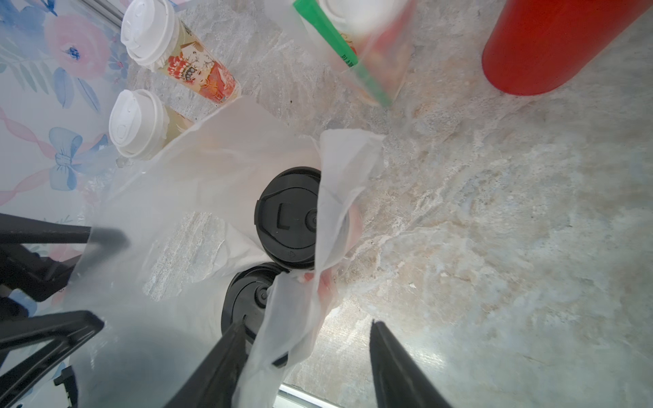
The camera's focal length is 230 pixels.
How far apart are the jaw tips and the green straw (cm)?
19.7
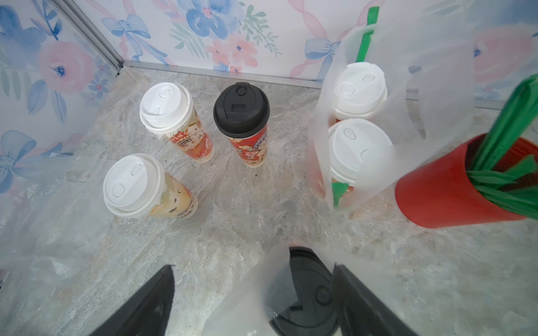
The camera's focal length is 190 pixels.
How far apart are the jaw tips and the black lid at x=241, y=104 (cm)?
23.5
